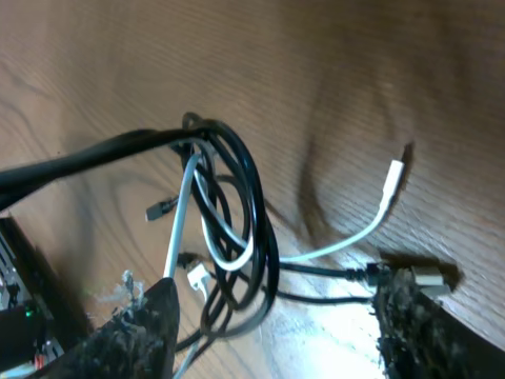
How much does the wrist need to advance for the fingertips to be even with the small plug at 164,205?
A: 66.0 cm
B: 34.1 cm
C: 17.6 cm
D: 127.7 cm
C: 17.6 cm

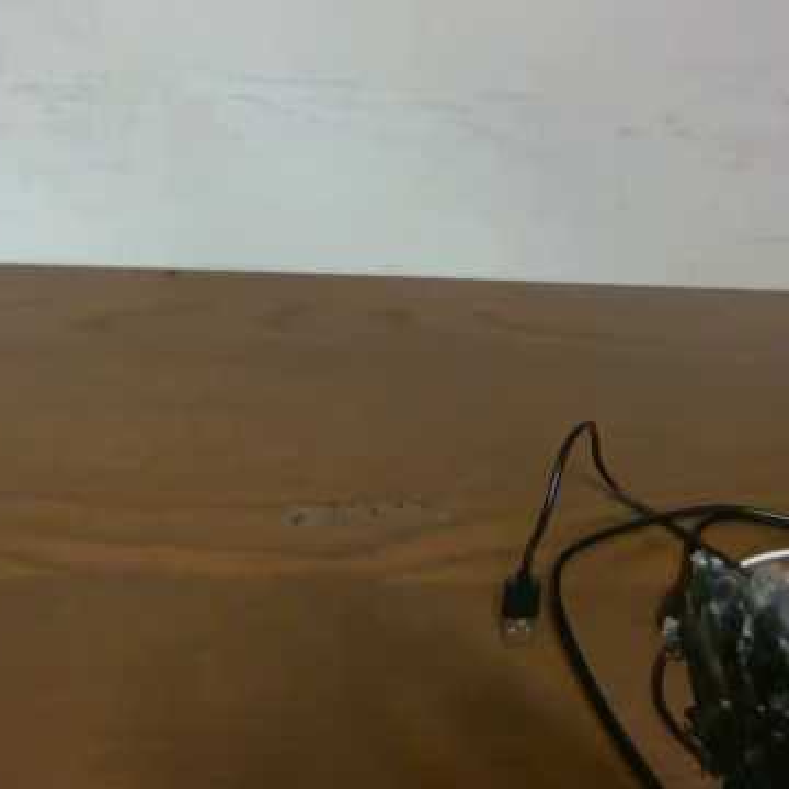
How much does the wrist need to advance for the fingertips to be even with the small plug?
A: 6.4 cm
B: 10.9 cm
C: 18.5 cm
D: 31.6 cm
C: 18.5 cm

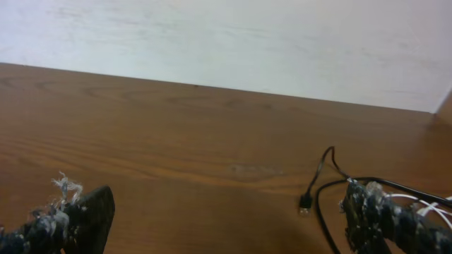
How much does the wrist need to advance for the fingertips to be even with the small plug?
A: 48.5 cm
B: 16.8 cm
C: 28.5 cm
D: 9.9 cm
B: 16.8 cm

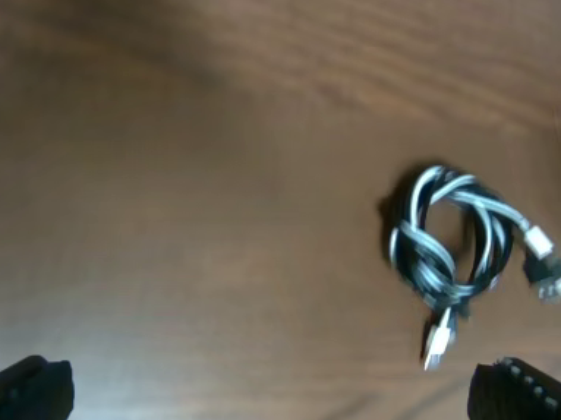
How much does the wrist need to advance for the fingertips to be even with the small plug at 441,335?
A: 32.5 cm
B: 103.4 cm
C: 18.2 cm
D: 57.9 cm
C: 18.2 cm

